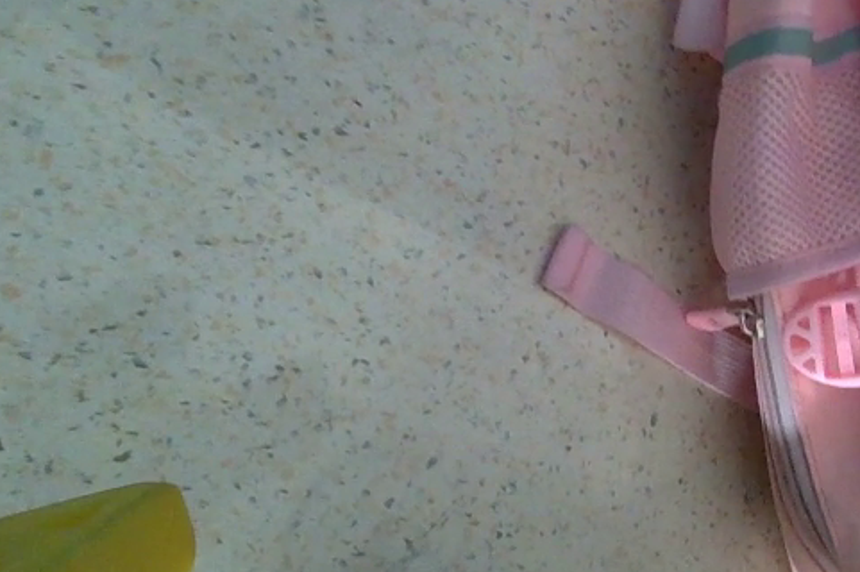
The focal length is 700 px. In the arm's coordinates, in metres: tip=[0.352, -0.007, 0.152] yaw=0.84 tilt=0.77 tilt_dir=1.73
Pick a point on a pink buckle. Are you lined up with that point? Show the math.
Pink buckle: pixel (837, 338)
Where the gripper would land if it went straight down: (300, 422)
Error right in the image ~ 0.166 m
Error up in the image ~ 0.027 m
Image right, in the arm's axes = (cos(yaw), sin(yaw)) = (cos(0.84), sin(0.84)) = (0.667, 0.745)
Image up, in the arm's axes = (-sin(yaw), cos(yaw)) = (-0.745, 0.667)
Move = error right * image right + error up * image up = 0.166 * (0.667, 0.745) + 0.027 * (-0.745, 0.667) = (0.091, 0.142) m
Target = tip + move = (0.352, -0.007) + (0.091, 0.142) = (0.443, 0.135) m
Length of the move = sqrt(0.091**2 + 0.142**2) = 0.169 m
Lined up (within 0.02 m)? 0.169 >= 0.02, so no
